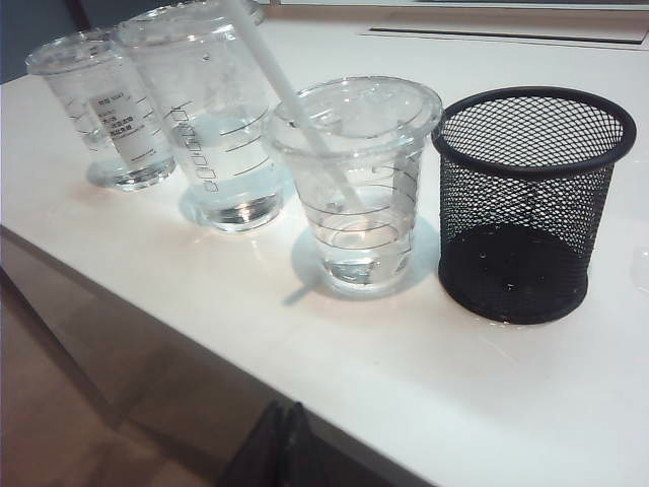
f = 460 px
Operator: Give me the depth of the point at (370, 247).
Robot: 26.1 cm.
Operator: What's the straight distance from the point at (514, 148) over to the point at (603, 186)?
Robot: 5.6 cm.
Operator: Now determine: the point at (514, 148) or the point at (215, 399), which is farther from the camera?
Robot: The point at (215, 399).
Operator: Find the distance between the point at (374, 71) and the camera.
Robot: 58.7 cm.
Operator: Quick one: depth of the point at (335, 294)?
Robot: 28.9 cm.
